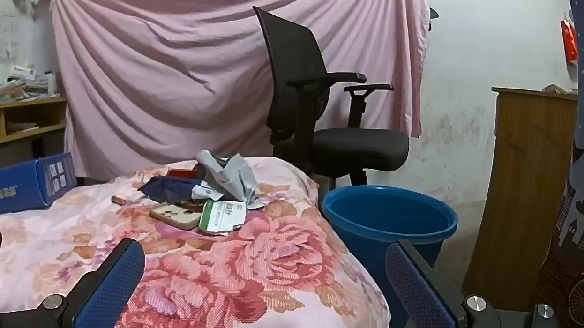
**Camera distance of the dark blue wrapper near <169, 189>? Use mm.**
Depth: 392mm.

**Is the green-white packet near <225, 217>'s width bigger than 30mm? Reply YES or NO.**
YES.

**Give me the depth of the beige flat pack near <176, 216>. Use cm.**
The depth is 35.4cm.

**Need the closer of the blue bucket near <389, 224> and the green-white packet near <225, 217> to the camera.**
The green-white packet is nearer the lens.

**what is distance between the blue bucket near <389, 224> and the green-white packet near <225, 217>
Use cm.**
Somewhere around 43.5cm.

